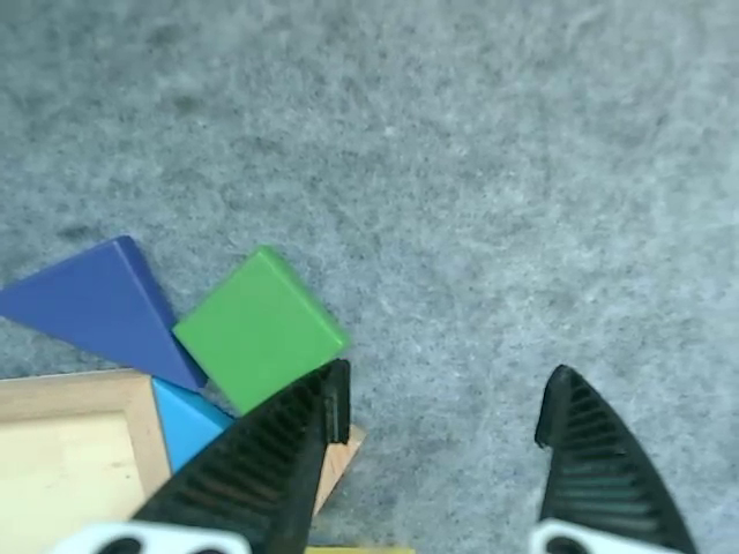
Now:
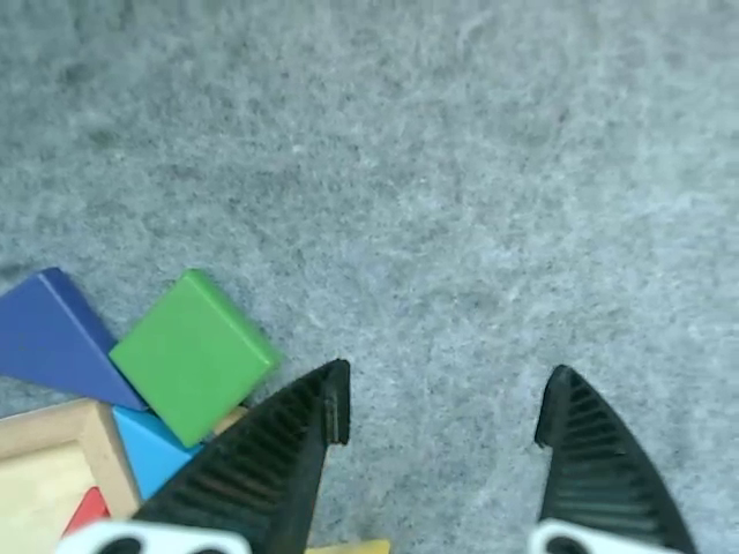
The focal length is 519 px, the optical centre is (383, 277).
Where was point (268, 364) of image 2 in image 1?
[341, 345]
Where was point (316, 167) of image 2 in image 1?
[405, 152]
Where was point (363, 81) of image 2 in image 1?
[462, 67]
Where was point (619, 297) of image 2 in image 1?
[694, 306]
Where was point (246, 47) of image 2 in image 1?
[345, 23]
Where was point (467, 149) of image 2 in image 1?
[561, 145]
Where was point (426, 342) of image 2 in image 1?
[496, 337]
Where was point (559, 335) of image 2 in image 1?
[629, 340]
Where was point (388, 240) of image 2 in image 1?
[470, 231]
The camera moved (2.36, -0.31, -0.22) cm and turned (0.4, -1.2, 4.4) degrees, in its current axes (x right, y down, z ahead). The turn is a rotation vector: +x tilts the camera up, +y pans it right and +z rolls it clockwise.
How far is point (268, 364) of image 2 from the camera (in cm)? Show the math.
In image 1: (341, 345)
Lens distortion: small
With the camera's turn undone = (341, 345) rotated by (-0.4, 1.2, -4.4) degrees = (357, 351)
Disparity in x = 357 − 268 = 89 px
Pixels from centre = 357 − 383 = -26 px
Depth = (focal length × move right − pixels from centre × move ahead) ÷ disparity = (519 × 2.36 − (-26) × (-0.22)) ÷ 89 = (1224.84 − 5.72) ÷ 89 = 1219.12 ÷ 89 = 13.7 cm
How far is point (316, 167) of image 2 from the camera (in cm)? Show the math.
In image 1: (405, 152)
Lens distortion: small
With the camera's turn undone = (405, 152) rotated by (-0.4, 1.2, -4.4) degrees = (406, 154)
Disparity in x = 406 − 316 = 90 px
Pixels from centre = 406 − 383 = 23 px
Depth = (focal length × move right − pixels from centre × move ahead) ÷ disparity = (519 × 2.36 − 23 × (-0.22)) ÷ 90 = (1224.84 − (-5.06)) ÷ 90 = 1229.9 ÷ 90 = 13.7 cm
